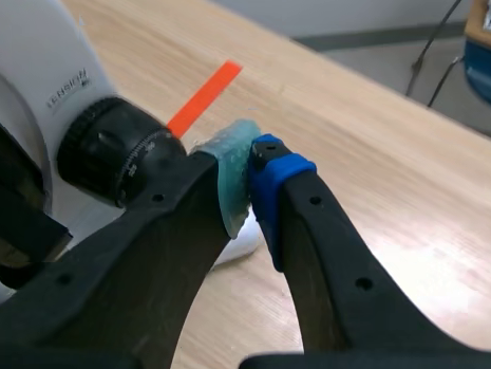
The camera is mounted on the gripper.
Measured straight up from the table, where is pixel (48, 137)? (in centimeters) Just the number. 15.1
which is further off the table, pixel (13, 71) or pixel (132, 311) pixel (132, 311)
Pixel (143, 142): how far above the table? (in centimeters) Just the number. 14.0
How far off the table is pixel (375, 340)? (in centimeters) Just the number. 27.3
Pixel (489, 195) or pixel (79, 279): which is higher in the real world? pixel (79, 279)
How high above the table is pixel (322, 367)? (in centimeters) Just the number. 28.5
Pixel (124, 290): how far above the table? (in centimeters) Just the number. 25.8
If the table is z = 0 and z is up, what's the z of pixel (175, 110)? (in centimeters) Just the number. 0.0
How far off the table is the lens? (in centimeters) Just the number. 33.5
